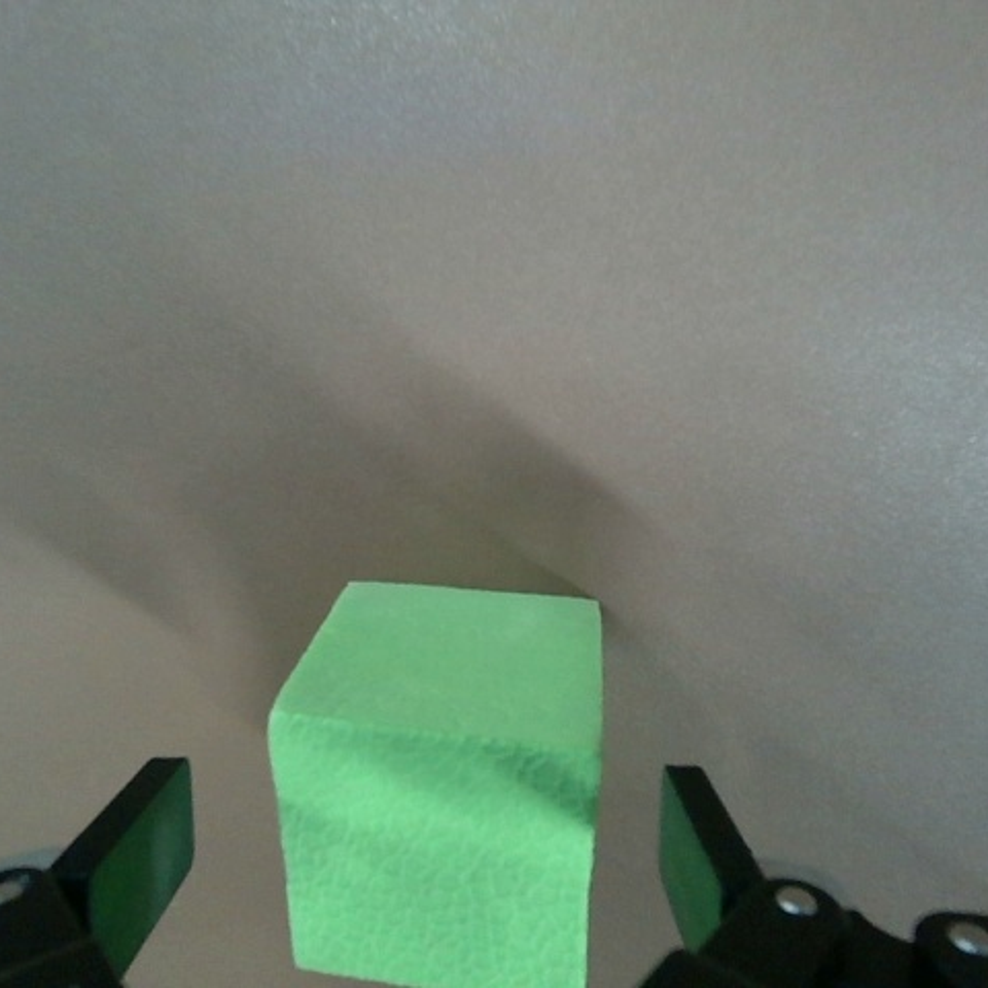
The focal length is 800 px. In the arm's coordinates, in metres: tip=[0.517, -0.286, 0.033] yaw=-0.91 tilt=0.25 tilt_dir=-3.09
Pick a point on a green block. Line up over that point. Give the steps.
Green block: at (441, 772)
Spot straight below the gripper: (427, 804)
Gap right in the image ≈ 0.009 m
Gap up in the image ≈ 0.025 m
Image right, in the arm's axes = (cos(yaw), sin(yaw)) = (cos(-0.91), sin(-0.91)) = (0.614, -0.790)
Image up, in the arm's axes = (-sin(yaw), cos(yaw)) = (0.790, 0.614)
Move = gap right × image right + gap up × image up = 0.009 × (0.614, -0.790) + 0.025 × (0.790, 0.614) = (0.025, 0.008) m
Target = tip + move = (0.517, -0.286) + (0.025, 0.008) = (0.542, -0.278) m
Length of the move = √(0.025² + 0.008²) = 0.026 m
Lined up already (within 0.02 m)? 0.026 ≥ 0.02, so no
